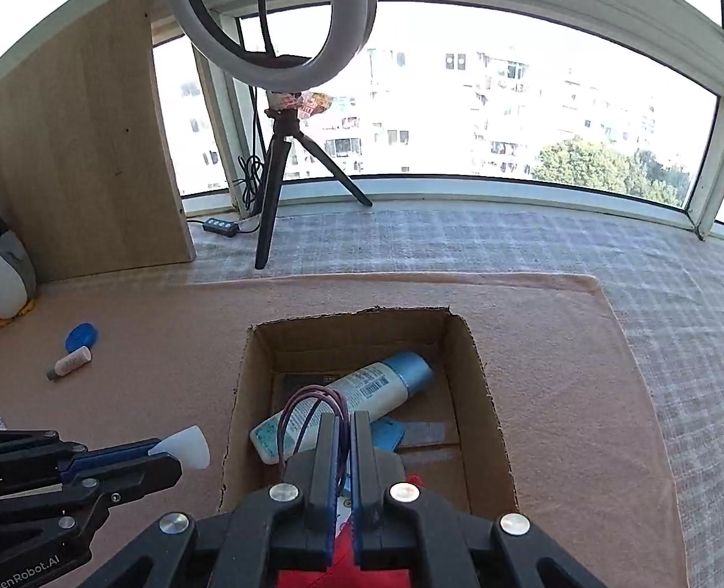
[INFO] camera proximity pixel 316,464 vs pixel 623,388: pixel 316,464
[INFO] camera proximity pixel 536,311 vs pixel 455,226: pixel 536,311
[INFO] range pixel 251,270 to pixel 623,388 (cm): 45
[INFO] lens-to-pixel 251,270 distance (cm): 43
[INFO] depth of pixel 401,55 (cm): 43
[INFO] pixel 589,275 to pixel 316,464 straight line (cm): 45
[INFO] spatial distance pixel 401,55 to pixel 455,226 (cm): 27
